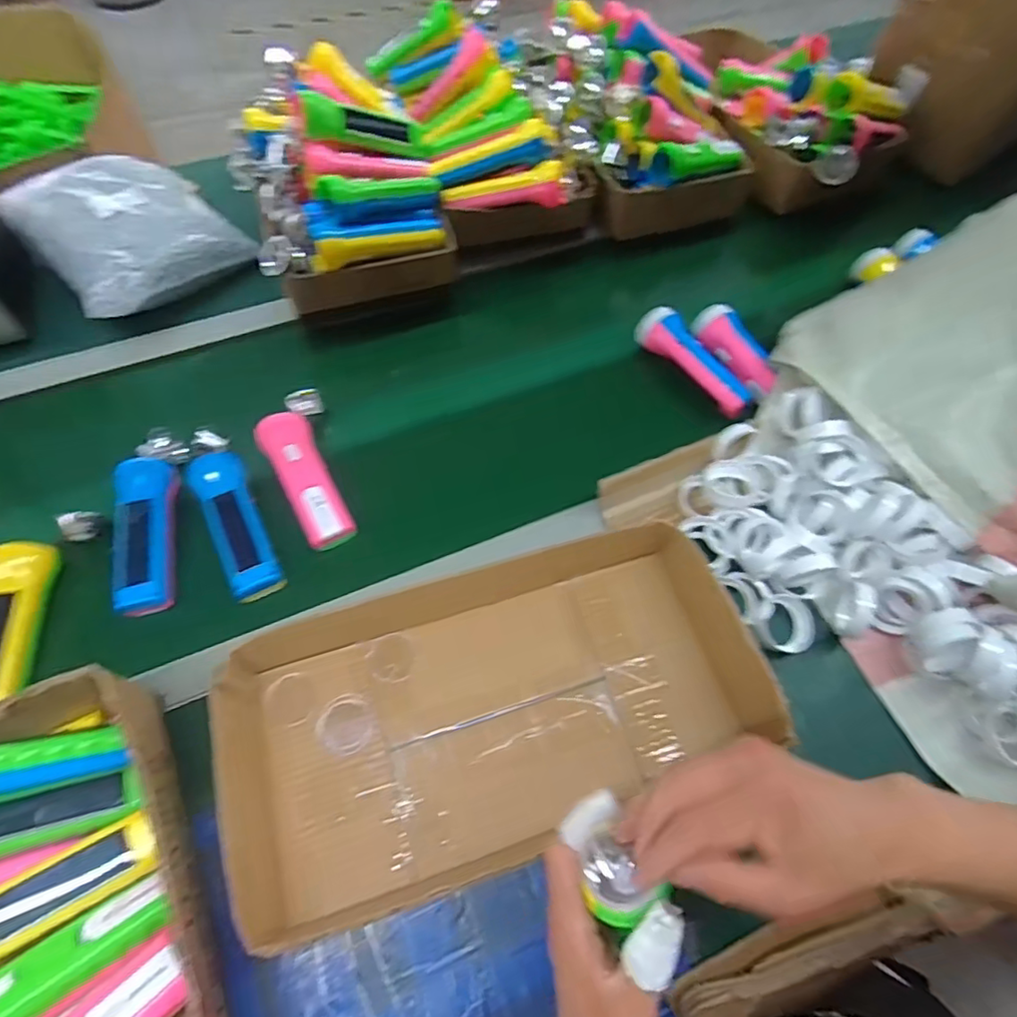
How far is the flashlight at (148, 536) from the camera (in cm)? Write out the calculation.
Edge pixels: (146, 456), (142, 616)
Real size ~ 15.7 cm
Size in the image = sqrt((146 - 142)**2 + (616 - 456)**2) = 160 px
Focal length ~ 580 px
Depth = focal length * real size / size in the image = 580 * 15.7 / 160 = 56.9 cm
